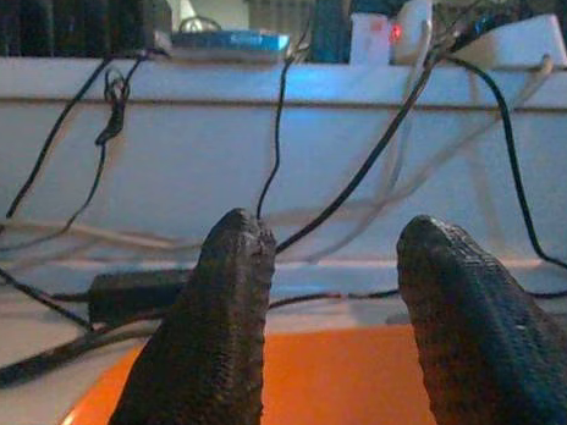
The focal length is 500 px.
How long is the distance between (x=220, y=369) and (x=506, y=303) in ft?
0.130

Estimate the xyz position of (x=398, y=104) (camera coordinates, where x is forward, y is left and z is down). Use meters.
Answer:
(0.465, -0.109, -0.103)

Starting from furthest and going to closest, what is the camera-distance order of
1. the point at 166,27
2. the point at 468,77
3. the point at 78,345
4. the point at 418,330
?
the point at 166,27, the point at 468,77, the point at 78,345, the point at 418,330

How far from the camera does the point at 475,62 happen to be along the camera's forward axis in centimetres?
46.4

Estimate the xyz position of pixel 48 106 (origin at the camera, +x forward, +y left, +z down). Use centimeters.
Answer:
(46.5, 22.1, -9.9)

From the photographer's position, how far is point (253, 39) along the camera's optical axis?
1.385 feet

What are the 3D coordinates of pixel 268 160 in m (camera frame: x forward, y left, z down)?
(0.483, 0.015, -0.051)

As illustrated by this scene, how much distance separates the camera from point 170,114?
0.468 meters

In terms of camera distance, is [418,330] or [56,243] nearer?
[418,330]

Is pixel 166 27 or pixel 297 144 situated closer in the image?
pixel 297 144

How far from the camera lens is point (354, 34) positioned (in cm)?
51.9

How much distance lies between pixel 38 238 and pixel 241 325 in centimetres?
49.3

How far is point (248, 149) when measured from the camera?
0.479 meters

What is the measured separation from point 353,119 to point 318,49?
0.344ft

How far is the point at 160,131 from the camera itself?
47.3 cm

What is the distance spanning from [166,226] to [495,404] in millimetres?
463

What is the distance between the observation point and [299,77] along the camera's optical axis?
0.462 metres

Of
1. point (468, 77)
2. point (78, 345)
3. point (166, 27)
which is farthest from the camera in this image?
point (166, 27)

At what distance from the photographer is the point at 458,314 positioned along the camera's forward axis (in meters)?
0.070

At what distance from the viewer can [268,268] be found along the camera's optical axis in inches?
3.57

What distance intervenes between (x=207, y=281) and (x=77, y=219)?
0.464 m

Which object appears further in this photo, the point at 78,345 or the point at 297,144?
the point at 297,144

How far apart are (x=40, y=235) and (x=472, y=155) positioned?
1.433 feet
